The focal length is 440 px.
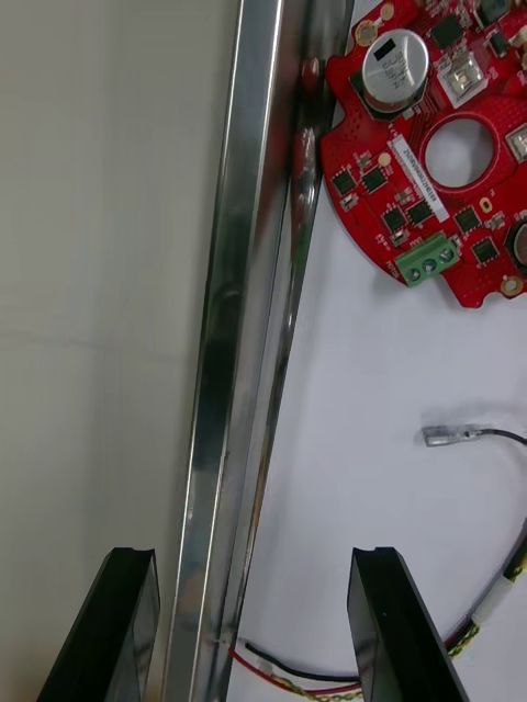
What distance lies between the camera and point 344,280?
5.52 inches

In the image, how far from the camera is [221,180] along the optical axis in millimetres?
108

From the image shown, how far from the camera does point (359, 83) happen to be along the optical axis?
12.0 centimetres

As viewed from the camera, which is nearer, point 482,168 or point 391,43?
point 391,43

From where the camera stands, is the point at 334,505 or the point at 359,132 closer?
the point at 359,132

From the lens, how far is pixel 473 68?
0.370 feet

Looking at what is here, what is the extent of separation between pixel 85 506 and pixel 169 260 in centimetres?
10.7

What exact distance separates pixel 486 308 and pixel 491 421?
1.56 inches

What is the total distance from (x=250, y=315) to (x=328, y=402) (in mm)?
49

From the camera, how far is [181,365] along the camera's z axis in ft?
0.512

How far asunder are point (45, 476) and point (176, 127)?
141 millimetres

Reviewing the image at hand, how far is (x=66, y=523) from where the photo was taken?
0.179m

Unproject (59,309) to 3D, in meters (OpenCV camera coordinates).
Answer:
(-0.070, -0.015, 0.155)

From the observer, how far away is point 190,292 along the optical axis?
0.489 feet

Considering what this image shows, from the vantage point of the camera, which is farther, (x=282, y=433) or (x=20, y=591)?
(x=20, y=591)

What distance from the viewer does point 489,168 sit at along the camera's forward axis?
12.2 cm

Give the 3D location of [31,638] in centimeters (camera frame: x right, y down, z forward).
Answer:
(-10.3, 13.4, 19.8)
